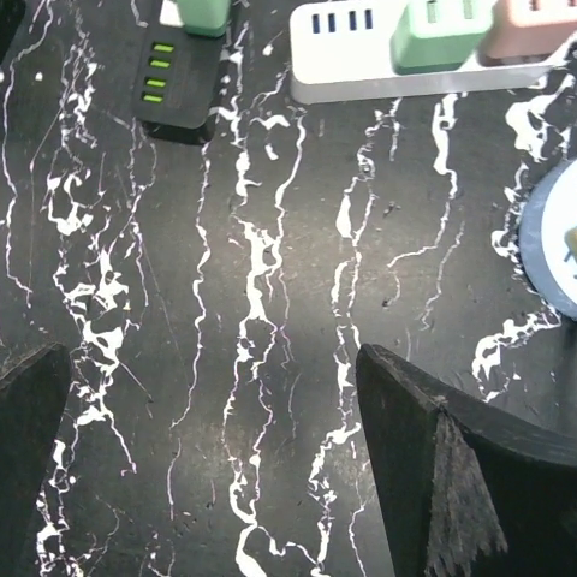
Input: Which side of the short black power strip @ [180, 71] needs a block so the white power strip @ [343, 71] can't slide sideways into it, right or left, from the camera's view? Return JSON.
Output: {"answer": "right"}
Input: For an observer opposite the camera and looking at it, does the short black power strip @ [180, 71] appear to the left of the white power strip @ [343, 71]? Return JSON.
Output: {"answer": "no"}
